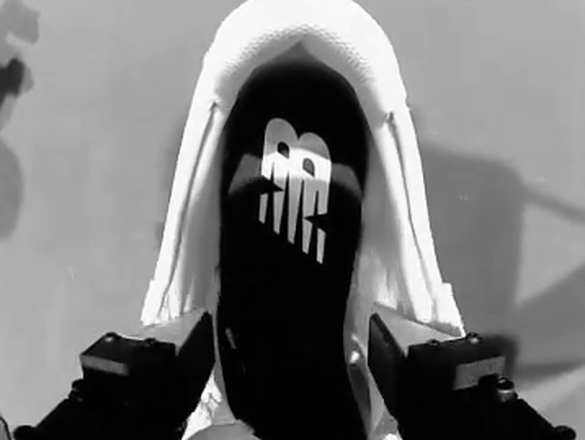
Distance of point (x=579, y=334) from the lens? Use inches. 8.2
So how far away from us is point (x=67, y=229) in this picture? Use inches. 7.4
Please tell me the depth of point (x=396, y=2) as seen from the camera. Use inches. 7.0
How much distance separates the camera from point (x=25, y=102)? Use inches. 7.0
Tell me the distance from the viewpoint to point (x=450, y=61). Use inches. 7.2
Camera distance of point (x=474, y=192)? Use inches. 7.5
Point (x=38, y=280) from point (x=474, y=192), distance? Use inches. 11.5
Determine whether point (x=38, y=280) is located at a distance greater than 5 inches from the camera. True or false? true
